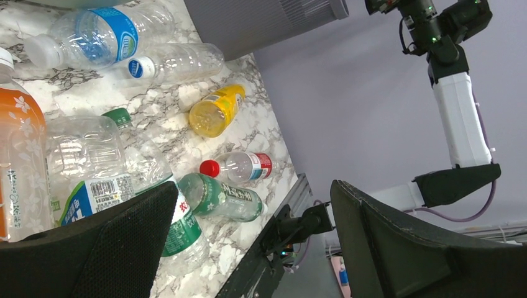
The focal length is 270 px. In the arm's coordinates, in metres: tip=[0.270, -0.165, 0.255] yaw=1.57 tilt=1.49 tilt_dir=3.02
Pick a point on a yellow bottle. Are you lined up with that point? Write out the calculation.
Yellow bottle: at (213, 113)
Spot straight below the gripper: (37, 241)
Offset right in the image ~ 0.154 m
Offset up in the image ~ 0.242 m
Image right, in the arm's axes = (cos(yaw), sin(yaw)) = (cos(1.57), sin(1.57)) = (0.001, 1.000)
Image up, in the arm's axes = (-sin(yaw), cos(yaw)) = (-1.000, 0.001)
Move = offset right * image right + offset up * image up = 0.154 * (0.001, 1.000) + 0.242 * (-1.000, 0.001) = (-0.242, 0.154) m
Target = tip + move = (0.270, -0.165) + (-0.242, 0.154) = (0.028, -0.011) m
Length of the move = sqrt((-0.242)**2 + 0.154**2) = 0.287 m
Lined up (within 0.02 m)? 0.287 >= 0.02, so no
